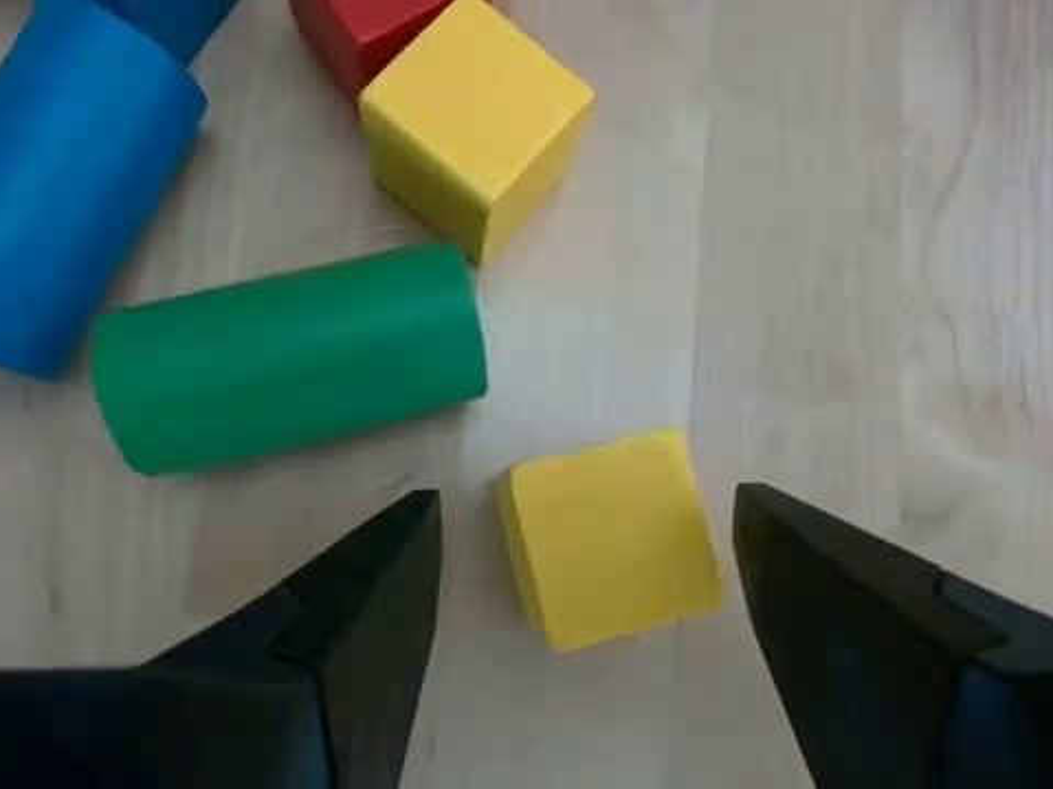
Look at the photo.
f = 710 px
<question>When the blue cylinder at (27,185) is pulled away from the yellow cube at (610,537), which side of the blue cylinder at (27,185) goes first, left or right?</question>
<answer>left</answer>
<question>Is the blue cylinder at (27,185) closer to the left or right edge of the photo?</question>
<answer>left</answer>
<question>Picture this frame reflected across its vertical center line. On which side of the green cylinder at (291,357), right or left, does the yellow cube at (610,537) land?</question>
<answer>left</answer>
